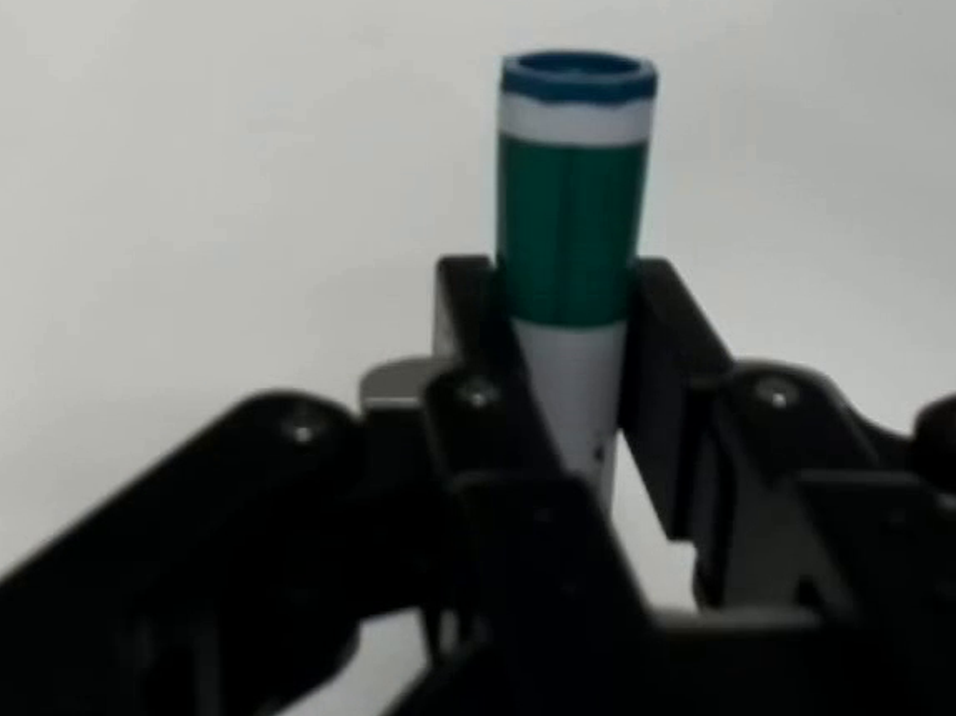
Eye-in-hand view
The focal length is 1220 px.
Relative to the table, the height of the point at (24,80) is zero inches.
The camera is thirteen inches above the table.
